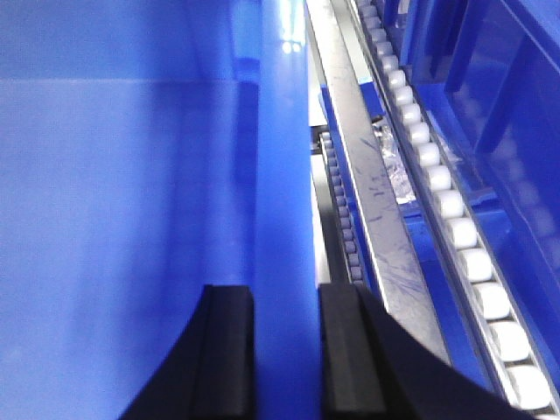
If I'm looking through this camera, how far away is the point at x=512, y=183?
Answer:
about 0.382 meters
Going by depth from the camera, is the point at x=24, y=339 the nearer one relative to the point at x=367, y=258? Yes or no?
Answer:
yes
Which is closer to where the photo was taken from, the point at x=474, y=273 or the point at x=109, y=311?
Answer:
the point at x=109, y=311
If I'm looking through this camera, how far away is the point at x=223, y=353?
Answer:
about 0.084 meters
is the point at x=445, y=83 further away than 0.7 meters from cam
Yes or no?
Answer:
no
The point at x=223, y=353 and the point at x=109, y=311: distance?
Answer:
about 0.198 meters
